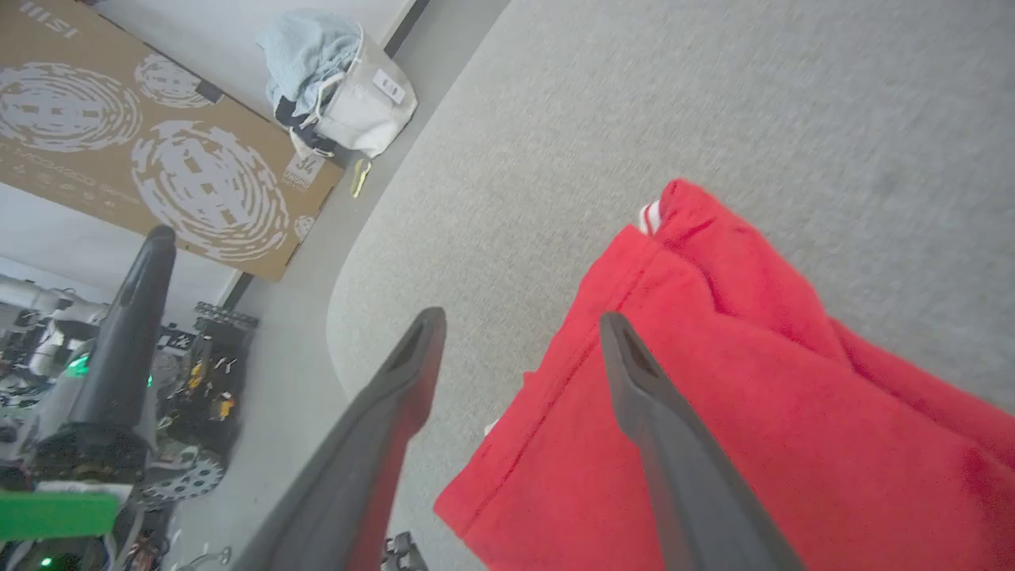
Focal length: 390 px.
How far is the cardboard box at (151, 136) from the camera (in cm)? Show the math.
Physical span ~ 51.6 cm
Endpoints: (119, 225), (178, 66)
Apparent span = sqrt((178 - 119)**2 + (225 - 66)**2) = 170 px
Depth = focal length * physical span / apparent span = 390 * 51.6 / 170 = 118.4 cm
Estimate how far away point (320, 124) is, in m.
1.168
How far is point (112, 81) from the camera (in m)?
1.041
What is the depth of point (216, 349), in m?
1.372
